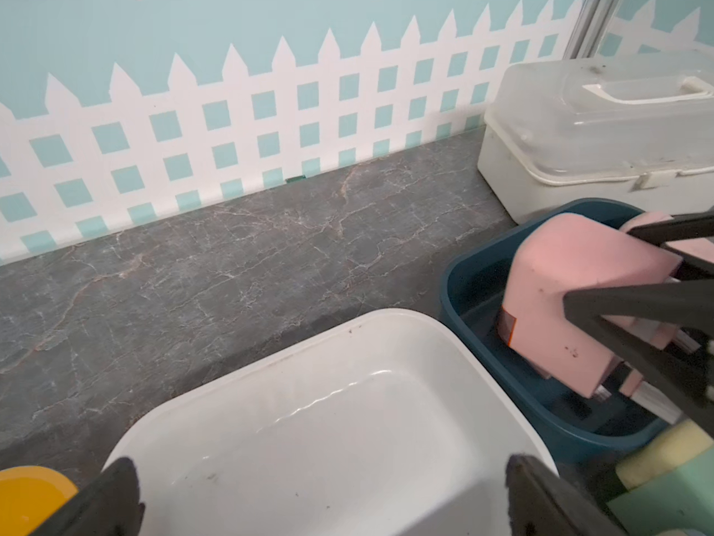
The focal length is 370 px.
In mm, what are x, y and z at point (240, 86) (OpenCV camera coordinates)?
(-140, -201, 429)

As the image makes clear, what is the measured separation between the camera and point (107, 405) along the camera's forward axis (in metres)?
0.28

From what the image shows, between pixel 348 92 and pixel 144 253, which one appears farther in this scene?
pixel 348 92

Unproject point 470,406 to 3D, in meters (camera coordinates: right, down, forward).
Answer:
(0.079, 0.092, 0.275)

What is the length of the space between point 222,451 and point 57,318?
21.9cm

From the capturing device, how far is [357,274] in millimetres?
400

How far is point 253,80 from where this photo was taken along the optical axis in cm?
43.3

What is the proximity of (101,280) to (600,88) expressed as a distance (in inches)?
22.17

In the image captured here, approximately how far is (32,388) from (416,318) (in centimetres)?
32.3

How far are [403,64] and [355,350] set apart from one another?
0.40m

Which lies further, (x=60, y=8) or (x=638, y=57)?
(x=638, y=57)

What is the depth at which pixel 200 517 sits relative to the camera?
0.783ft

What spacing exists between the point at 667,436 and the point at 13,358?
49.1cm

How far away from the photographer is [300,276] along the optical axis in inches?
15.38

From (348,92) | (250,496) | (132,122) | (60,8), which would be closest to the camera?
(250,496)

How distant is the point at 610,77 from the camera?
1.426ft

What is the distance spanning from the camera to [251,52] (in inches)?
16.29

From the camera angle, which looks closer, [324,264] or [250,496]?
[250,496]

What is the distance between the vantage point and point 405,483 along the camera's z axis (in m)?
0.27

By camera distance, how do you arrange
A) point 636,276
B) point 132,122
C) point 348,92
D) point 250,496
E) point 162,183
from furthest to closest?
point 348,92 > point 162,183 > point 132,122 > point 250,496 > point 636,276

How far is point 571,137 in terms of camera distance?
0.39 metres

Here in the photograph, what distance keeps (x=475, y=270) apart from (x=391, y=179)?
8.45 inches

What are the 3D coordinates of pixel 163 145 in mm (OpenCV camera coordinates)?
(-232, -138, 422)
